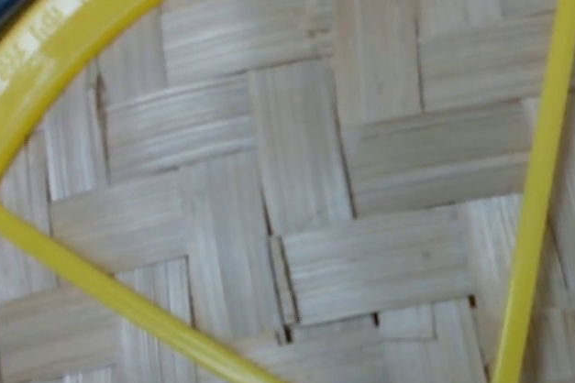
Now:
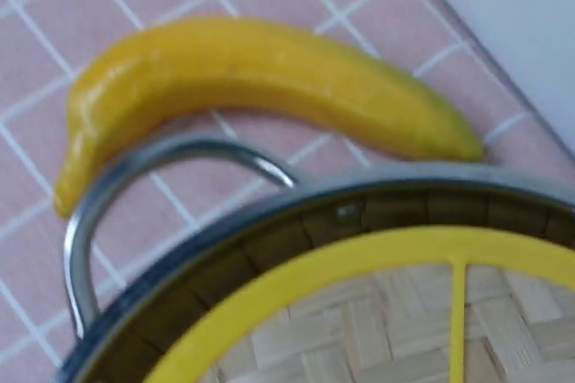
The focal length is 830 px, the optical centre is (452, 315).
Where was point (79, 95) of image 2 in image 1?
out of view
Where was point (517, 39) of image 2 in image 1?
out of view
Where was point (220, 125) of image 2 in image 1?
out of view
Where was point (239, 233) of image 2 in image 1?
out of view
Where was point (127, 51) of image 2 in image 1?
out of view
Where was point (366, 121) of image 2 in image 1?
out of view
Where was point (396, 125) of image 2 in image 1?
out of view
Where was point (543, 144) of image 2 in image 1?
out of view
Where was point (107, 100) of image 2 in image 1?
out of view
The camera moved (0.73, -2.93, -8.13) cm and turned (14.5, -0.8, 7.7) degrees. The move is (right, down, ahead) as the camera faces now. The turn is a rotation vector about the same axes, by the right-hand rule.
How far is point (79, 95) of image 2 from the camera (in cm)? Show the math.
Match in image 1: out of view, so can't triangulate
Depth ≈ 39.1 cm
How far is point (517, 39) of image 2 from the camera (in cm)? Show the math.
Match in image 1: out of view, so can't triangulate
Depth ≈ 41.4 cm
